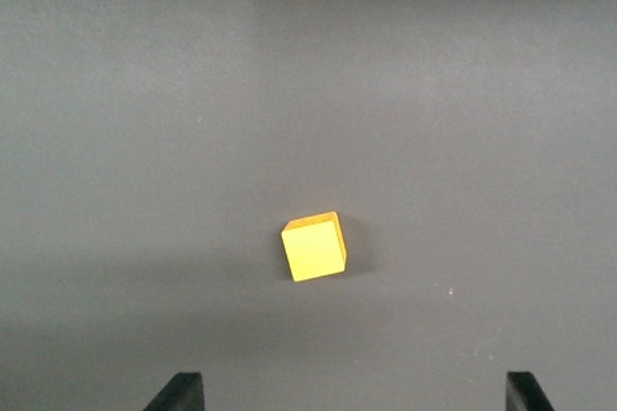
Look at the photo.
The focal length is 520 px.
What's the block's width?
I'd put it at 5.5 centimeters.

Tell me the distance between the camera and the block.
The camera is 48.3 centimeters from the block.

